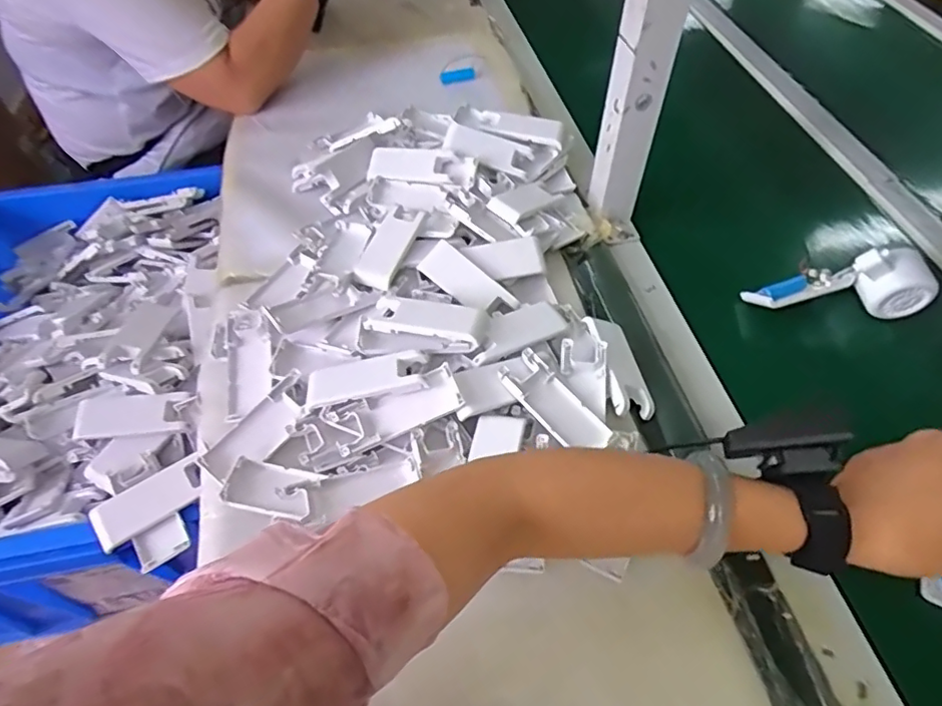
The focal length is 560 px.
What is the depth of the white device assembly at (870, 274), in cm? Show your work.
Edges: (741, 291), (939, 291)
Real span: about 19.3 cm
Span in pixels = 939 - 741 = 198 px
Depth = focal length * real span / span in pixels = 560 * 19.3 / 198 = 54.6 cm
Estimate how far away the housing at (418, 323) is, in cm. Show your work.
Edges: (372, 310), (488, 331)
Real span: about 10.3 cm
Span in pixels = sqrt((488 - 372)^2 + (331 - 310)^2) = 118 px
Depth = focal length * real span / span in pixels = 560 * 10.3 / 118 = 48.9 cm
